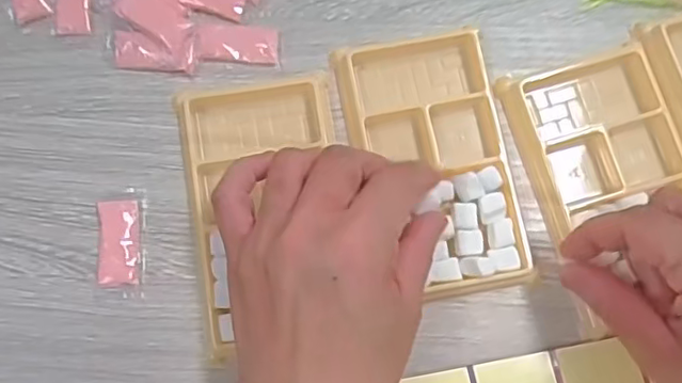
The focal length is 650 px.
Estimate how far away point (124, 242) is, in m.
0.321
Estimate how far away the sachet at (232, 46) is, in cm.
34.1
